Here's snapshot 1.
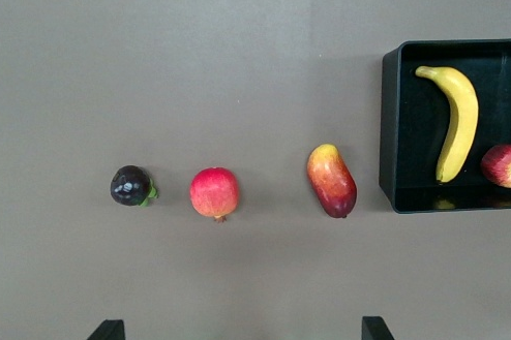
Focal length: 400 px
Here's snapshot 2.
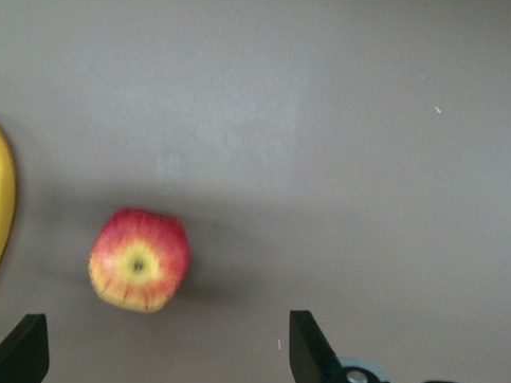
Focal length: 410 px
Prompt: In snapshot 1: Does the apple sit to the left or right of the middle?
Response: right

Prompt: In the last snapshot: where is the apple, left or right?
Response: left

